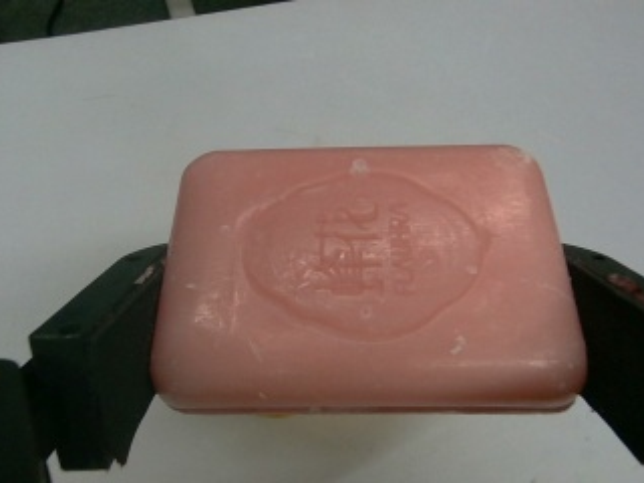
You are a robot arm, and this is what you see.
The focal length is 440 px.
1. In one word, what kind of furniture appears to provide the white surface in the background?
Table
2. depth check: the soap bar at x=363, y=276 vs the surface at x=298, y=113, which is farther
It's the surface at x=298, y=113.
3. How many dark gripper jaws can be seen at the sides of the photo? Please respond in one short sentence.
Two dark gripper jaws can be seen.
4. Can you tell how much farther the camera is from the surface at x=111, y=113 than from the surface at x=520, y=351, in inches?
Close to 7.1 inches.
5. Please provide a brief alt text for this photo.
Pink bar of soap between dark jaws
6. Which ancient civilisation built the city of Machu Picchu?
The Inca civilisation
